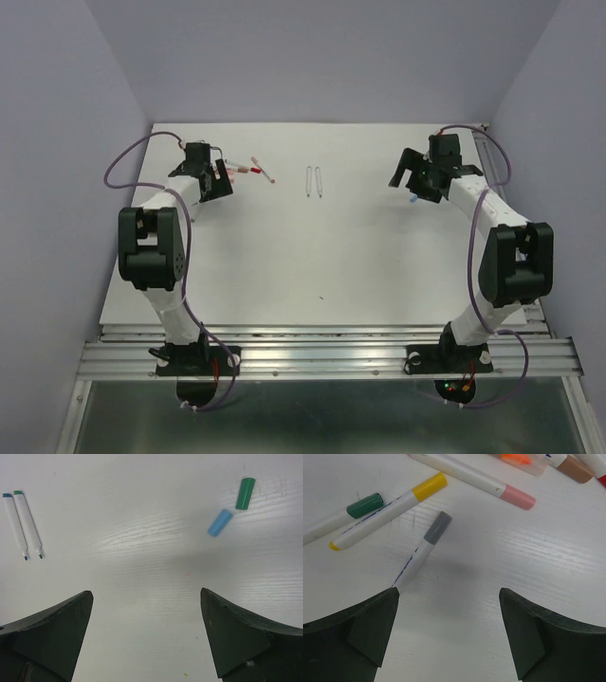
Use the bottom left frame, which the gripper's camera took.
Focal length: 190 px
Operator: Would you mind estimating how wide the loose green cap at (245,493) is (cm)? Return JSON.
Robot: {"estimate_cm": 1.2}
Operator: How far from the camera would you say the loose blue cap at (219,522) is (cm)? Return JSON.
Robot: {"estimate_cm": 20.5}
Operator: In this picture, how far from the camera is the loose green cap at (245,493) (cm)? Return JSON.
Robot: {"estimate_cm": 18.8}
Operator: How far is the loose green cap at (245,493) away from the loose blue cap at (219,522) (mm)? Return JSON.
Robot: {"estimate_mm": 37}
